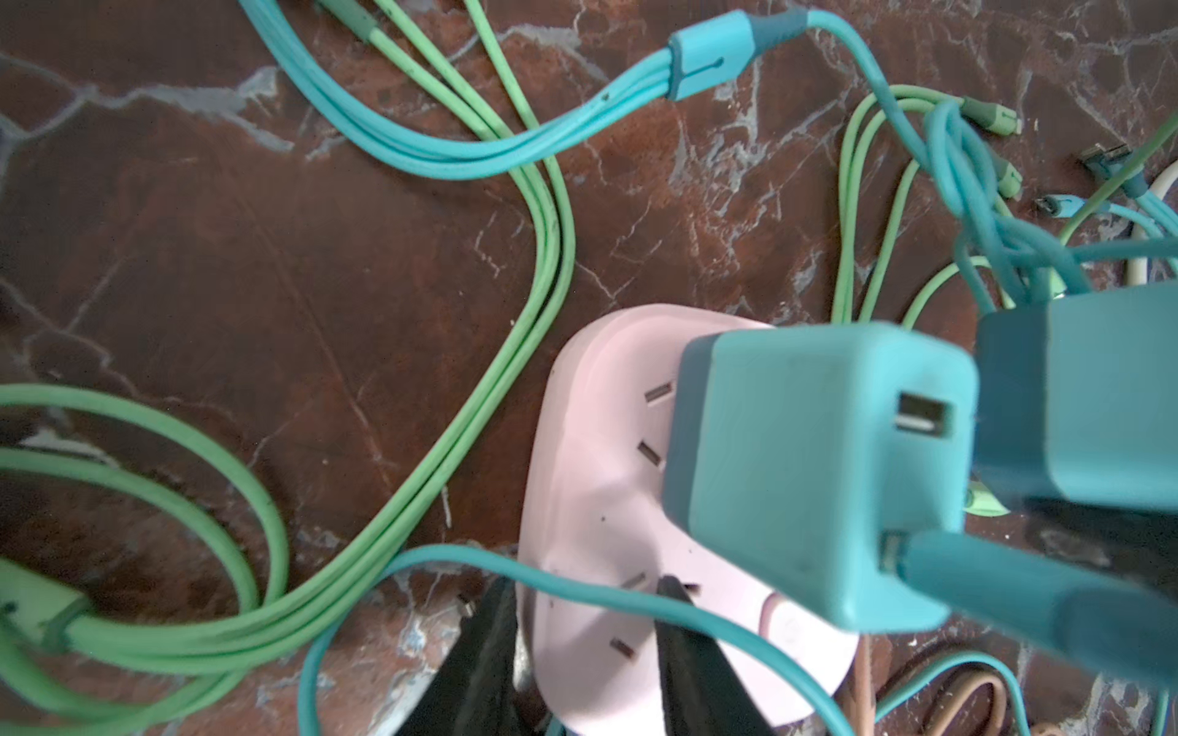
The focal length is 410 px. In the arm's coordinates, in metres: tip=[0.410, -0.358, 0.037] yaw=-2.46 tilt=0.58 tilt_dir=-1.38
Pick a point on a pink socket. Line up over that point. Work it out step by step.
Pink socket: pixel (593, 510)
Where the gripper would land: (582, 605)
Gap right in the image ≈ 0.002 m
Gap up in the image ≈ 0.020 m
Image right, in the arm's axes = (cos(yaw), sin(yaw)) = (cos(-2.46), sin(-2.46)) = (-0.777, -0.630)
Image up, in the arm's axes = (-sin(yaw), cos(yaw)) = (0.630, -0.777)
Move = gap right * image right + gap up * image up = 0.002 * (-0.777, -0.630) + 0.020 * (0.630, -0.777) = (0.011, -0.017) m
New position = tip + move = (0.410, -0.358) + (0.011, -0.017) = (0.421, -0.375) m
Distance to move = sqrt(0.011^2 + (-0.017)^2) = 0.02025 m
Already lined up (within 0.02 m)? 0.02025 >= 0.02, so no
